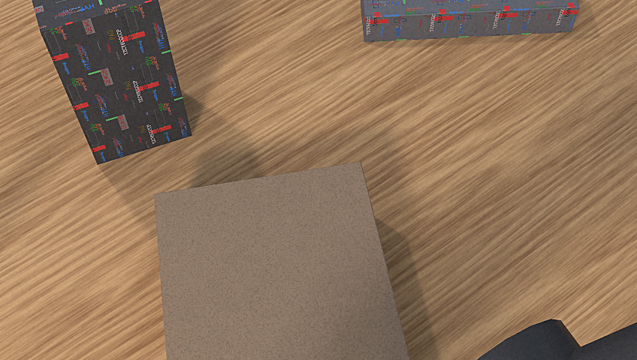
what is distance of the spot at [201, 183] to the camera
70.5 cm
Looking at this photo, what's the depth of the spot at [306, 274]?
58.1 cm
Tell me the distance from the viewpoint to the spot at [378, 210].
68.7 cm
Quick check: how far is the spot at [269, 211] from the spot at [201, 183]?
11.5 cm
